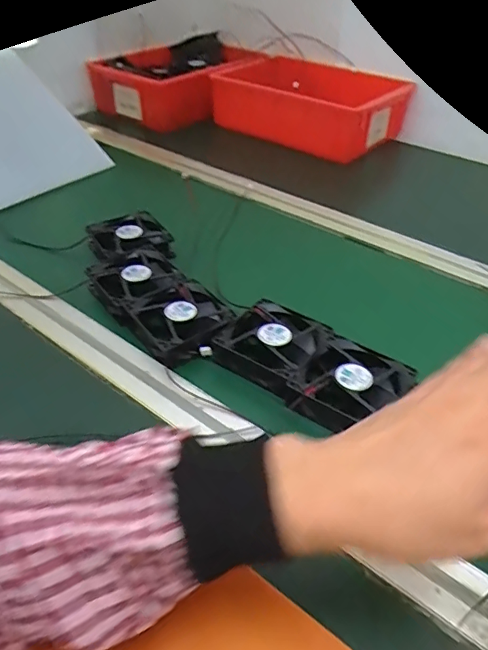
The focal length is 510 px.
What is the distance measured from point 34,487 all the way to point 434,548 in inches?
7.07

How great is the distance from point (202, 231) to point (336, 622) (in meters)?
0.428

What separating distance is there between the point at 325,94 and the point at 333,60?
58 mm

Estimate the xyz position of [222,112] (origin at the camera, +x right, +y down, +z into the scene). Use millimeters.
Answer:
(-37, -361, 863)

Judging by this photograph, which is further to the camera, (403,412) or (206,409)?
(206,409)

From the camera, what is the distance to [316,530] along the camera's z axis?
0.219 meters

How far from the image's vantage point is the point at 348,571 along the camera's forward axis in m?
0.364

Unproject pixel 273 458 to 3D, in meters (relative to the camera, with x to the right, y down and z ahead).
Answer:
(0.014, 0.063, 0.239)

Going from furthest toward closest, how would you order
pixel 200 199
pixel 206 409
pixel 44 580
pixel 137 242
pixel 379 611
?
1. pixel 200 199
2. pixel 137 242
3. pixel 206 409
4. pixel 379 611
5. pixel 44 580

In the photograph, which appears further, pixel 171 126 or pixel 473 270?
pixel 171 126

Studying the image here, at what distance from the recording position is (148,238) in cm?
57.9

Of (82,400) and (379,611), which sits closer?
(379,611)

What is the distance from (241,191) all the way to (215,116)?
24.8cm

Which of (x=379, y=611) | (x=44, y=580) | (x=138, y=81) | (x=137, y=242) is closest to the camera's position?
(x=44, y=580)

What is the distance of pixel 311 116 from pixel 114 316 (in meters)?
0.471

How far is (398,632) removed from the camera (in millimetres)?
343

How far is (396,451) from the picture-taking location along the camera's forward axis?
0.233m

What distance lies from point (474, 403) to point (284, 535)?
0.353 feet

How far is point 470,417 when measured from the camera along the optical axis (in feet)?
0.771

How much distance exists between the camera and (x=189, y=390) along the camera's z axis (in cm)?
42.8

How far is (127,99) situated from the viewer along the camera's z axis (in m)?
0.862

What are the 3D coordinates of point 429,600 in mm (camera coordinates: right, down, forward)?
(110, 163, 302)

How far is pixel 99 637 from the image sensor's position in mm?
222
